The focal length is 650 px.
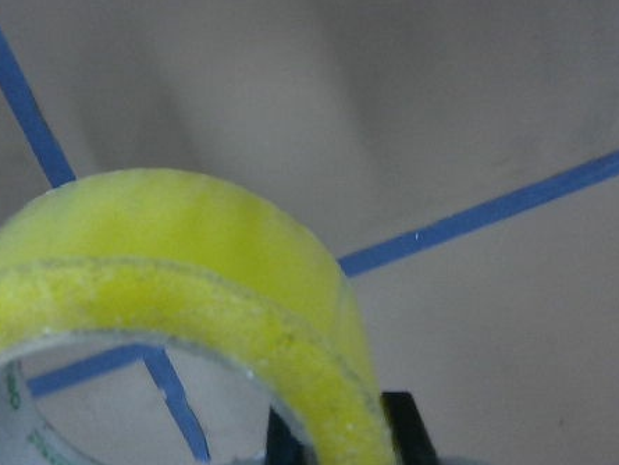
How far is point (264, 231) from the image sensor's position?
14.6 centimetres

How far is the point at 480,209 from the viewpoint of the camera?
261 millimetres

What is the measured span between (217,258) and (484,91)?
0.523ft

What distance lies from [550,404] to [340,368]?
0.669 feet

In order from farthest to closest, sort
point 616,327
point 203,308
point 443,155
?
point 616,327 > point 443,155 > point 203,308

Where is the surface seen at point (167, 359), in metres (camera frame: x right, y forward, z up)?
(-0.059, 0.272, -0.053)

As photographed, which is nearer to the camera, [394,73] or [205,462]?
[394,73]

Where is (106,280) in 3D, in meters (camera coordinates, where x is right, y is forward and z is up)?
(-0.036, 0.114, -0.008)

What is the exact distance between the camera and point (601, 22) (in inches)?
9.44

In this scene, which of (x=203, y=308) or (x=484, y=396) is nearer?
(x=203, y=308)

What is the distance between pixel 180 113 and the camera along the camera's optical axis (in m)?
0.24

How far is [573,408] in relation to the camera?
0.29 meters

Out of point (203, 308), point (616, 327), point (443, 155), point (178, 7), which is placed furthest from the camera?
point (616, 327)

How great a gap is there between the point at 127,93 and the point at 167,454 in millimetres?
158

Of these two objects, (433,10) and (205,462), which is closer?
(433,10)

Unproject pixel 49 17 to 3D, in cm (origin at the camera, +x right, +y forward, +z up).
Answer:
(-9.3, 22.5, 7.7)

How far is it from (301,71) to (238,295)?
14.1cm

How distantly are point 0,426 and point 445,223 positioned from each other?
0.17m

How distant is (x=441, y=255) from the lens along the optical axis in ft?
0.87

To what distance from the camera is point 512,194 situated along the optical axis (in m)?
0.26

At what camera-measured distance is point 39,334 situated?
0.387ft

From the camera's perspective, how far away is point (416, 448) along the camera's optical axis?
0.13m
